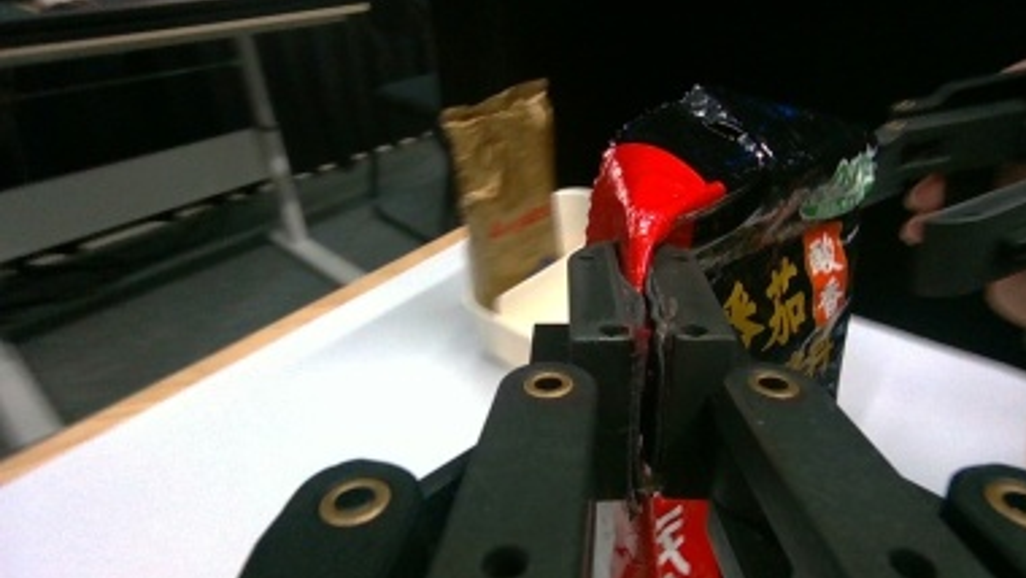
**how long is the thing, the brown packet
Roughly is fine. Tell me briefly.**
In real life, the brown packet is about 5 inches long.

**How far does the brown packet lie from the point of view of this shot? Roughly is fine. Tell me briefly.**
The z-distance from the camera to the brown packet is 16 inches.

